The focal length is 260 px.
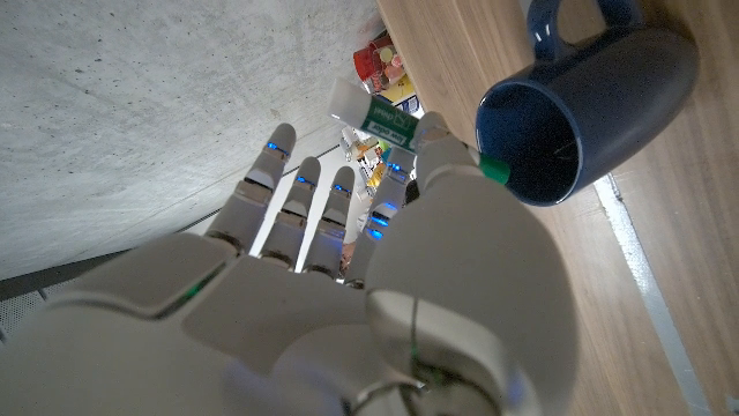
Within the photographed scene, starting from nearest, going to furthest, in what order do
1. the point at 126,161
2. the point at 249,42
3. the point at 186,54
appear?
the point at 186,54, the point at 249,42, the point at 126,161

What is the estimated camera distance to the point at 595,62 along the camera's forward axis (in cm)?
13.9

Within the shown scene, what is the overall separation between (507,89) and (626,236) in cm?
18.7

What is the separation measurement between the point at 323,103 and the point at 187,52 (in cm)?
66.0

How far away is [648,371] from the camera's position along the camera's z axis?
11.10 inches

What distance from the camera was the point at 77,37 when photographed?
1.161 feet

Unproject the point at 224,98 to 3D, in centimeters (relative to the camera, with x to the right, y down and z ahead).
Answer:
(-37.1, -28.2, 67.9)

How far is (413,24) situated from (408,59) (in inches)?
2.28

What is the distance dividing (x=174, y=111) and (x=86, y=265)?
4.772 ft

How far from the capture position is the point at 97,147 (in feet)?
1.964

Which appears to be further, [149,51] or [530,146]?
[149,51]

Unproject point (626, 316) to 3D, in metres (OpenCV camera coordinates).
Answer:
(0.281, 0.101, 0.275)

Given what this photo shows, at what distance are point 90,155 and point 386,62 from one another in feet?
2.509

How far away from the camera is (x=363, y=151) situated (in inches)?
52.25

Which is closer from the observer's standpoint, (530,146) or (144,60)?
(530,146)

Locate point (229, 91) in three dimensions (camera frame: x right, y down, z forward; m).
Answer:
(-0.348, -0.291, 0.659)

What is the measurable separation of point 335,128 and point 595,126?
158.2cm

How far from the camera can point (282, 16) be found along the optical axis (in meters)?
0.510

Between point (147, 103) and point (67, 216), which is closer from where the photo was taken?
point (147, 103)

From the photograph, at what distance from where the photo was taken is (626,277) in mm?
255

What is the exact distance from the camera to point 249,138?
1.027 metres

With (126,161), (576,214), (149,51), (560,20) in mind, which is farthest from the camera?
(126,161)

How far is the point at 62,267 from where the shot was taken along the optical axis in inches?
52.08
